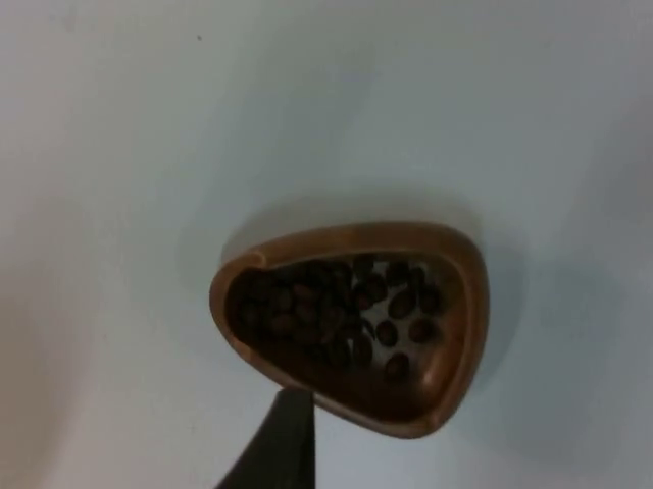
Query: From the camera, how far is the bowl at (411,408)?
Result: 21.6 cm
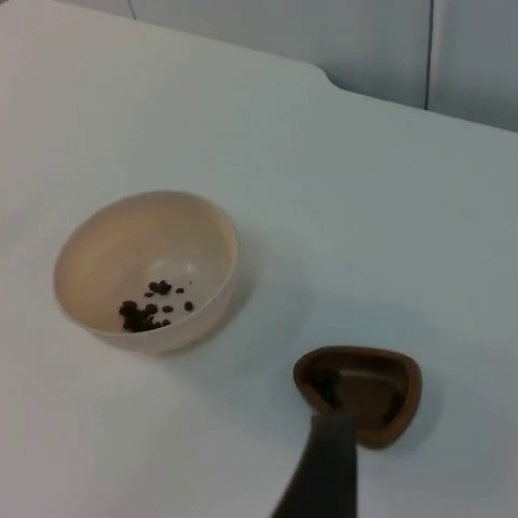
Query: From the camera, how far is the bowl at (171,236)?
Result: 57.2 cm
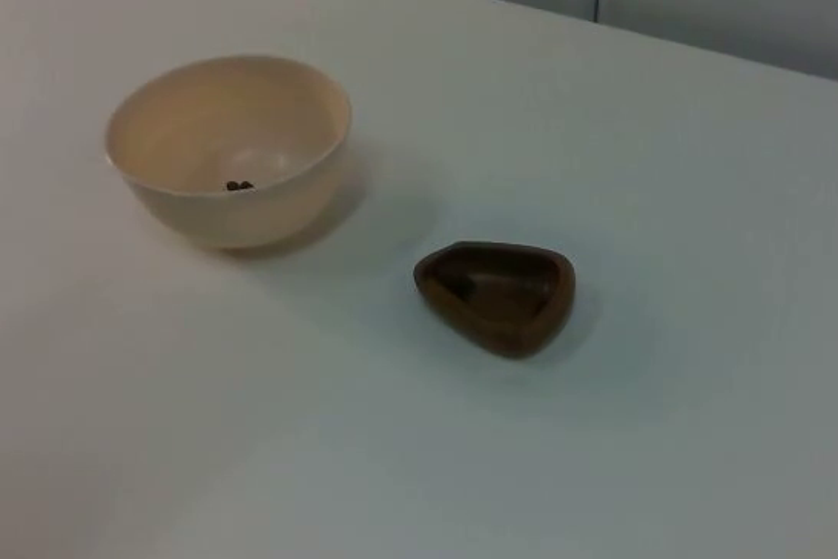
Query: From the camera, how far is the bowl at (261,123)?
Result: 62.4 cm
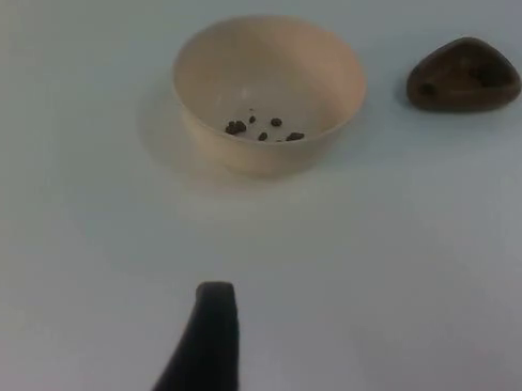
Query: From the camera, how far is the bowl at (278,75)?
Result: 55.8 cm
